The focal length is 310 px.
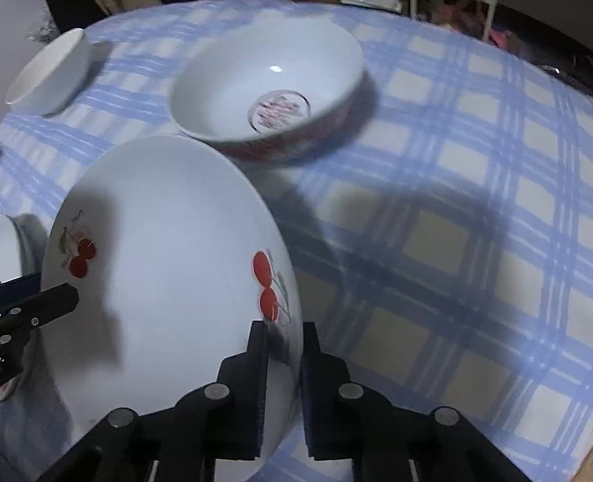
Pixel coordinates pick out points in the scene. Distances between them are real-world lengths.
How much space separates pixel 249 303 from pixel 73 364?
138 mm

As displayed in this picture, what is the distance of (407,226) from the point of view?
0.494 ft

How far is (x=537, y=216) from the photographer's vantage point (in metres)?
0.137

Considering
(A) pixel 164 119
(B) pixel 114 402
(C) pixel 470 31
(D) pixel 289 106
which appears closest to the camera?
(B) pixel 114 402

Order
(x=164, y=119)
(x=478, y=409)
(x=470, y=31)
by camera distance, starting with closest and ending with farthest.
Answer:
(x=478, y=409) → (x=164, y=119) → (x=470, y=31)

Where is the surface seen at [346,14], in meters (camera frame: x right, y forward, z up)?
(0.048, 0.230, 0.209)

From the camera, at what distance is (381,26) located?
0.719 feet

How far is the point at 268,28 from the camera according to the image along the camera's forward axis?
17.6 centimetres

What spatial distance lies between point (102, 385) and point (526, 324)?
24.4 centimetres

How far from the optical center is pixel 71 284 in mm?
167

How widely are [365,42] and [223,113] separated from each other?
129mm

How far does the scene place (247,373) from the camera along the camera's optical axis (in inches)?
3.42

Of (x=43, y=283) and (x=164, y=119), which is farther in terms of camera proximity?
(x=164, y=119)

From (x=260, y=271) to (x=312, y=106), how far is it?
0.398 ft

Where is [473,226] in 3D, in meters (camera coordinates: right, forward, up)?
(0.092, 0.143, 0.008)

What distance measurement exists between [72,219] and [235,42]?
161 mm

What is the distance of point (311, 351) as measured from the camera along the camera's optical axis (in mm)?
97

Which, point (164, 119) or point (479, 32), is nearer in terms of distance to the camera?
point (164, 119)

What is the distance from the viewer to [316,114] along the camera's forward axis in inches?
5.09

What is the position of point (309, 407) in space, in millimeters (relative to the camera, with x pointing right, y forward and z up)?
(4, 74, -44)

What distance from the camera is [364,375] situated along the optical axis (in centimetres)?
13.4

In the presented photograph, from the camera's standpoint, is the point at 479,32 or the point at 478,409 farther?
the point at 479,32

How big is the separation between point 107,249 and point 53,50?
36.5 centimetres
